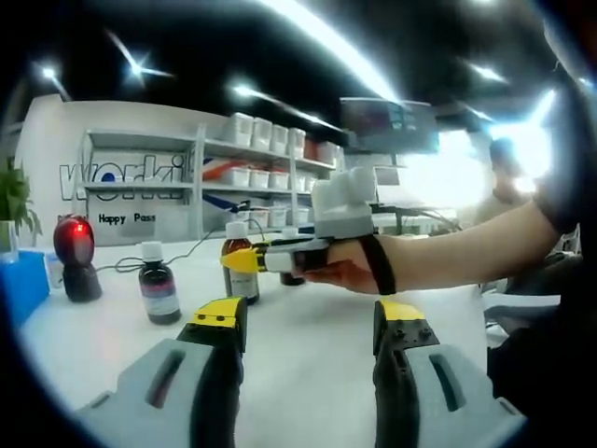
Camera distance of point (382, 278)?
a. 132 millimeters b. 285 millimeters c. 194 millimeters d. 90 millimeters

c

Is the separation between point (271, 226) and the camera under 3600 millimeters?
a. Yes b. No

a

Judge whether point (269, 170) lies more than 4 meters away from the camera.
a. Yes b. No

b

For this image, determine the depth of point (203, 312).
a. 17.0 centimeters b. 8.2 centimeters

b

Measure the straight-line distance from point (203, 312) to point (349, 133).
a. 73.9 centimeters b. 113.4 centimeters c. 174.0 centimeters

b

